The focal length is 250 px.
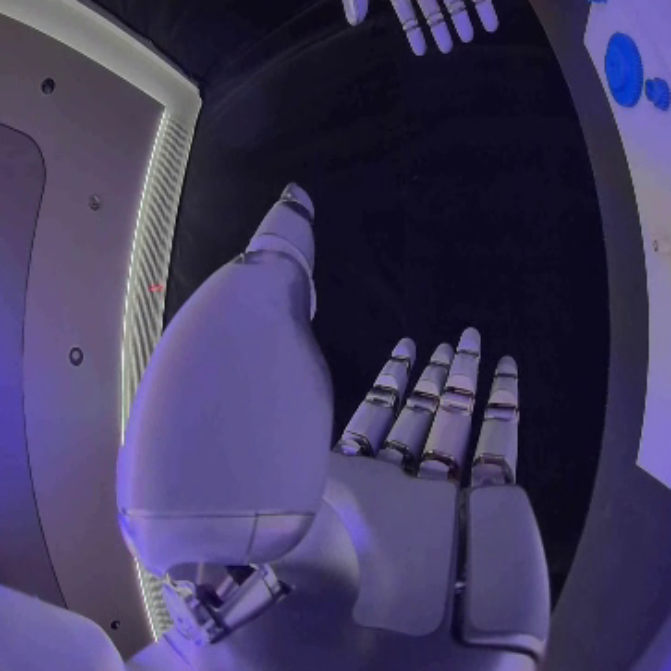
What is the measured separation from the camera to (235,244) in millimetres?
864

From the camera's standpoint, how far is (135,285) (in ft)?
3.486

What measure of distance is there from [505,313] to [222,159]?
3.831ft

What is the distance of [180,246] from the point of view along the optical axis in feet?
3.643

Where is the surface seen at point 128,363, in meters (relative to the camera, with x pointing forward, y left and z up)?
(1.047, 1.082, -0.142)

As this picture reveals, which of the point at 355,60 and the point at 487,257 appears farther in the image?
the point at 355,60

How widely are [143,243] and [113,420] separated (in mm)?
782

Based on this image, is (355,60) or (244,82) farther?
(244,82)

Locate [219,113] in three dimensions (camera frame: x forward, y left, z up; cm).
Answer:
(102.0, 61.4, 92.6)

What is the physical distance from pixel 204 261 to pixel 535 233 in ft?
3.730

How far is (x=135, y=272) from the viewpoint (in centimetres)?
105.6

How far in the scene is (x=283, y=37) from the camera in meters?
0.811

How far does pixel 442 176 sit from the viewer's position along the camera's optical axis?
19.85 inches

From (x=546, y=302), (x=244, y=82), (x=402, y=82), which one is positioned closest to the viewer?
(x=546, y=302)

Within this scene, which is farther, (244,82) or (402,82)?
(244,82)

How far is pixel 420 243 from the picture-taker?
20.89 inches

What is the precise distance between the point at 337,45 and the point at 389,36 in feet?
0.677

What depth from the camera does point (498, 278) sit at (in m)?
0.445

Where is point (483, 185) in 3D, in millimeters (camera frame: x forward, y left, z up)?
(457, -330, 257)

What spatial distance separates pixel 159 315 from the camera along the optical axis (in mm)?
1158

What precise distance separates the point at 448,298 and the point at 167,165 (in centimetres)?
152.4

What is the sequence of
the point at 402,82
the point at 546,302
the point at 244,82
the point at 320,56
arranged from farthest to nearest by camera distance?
1. the point at 244,82
2. the point at 320,56
3. the point at 402,82
4. the point at 546,302

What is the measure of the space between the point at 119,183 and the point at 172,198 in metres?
0.329
